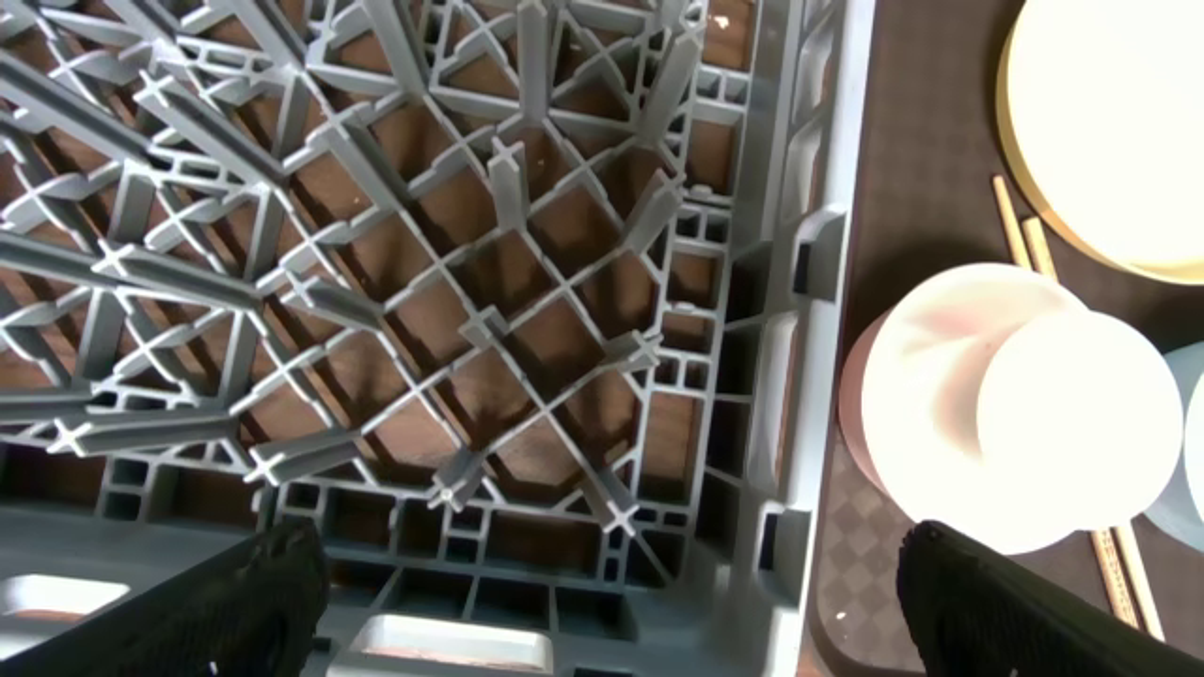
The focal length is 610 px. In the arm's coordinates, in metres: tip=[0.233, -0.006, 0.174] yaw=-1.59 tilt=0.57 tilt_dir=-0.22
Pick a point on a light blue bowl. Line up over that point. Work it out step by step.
Light blue bowl: pixel (1172, 514)
Going straight down, the gripper lands at: (552, 456)
Offset right in the picture ≈ 0.281 m
Offset up in the picture ≈ -0.025 m
Picture right, in the arm's axes = (cos(yaw), sin(yaw)) = (cos(-1.59), sin(-1.59)) = (-0.019, -1.000)
Picture up, in the arm's axes = (-sin(yaw), cos(yaw)) = (1.000, -0.019)
Move = offset right × picture right + offset up × picture up = 0.281 × (-0.019, -1.000) + (-0.025) × (1.000, -0.019) = (-0.030, -0.281) m
Goal = tip + move = (0.233, -0.006) + (-0.030, -0.281) = (0.203, -0.287) m
Distance to move = √((-0.030)² + (-0.281)²) = 0.283 m
Lined up to begin with (within 0.02 m)? 0.283 ≥ 0.02, so no
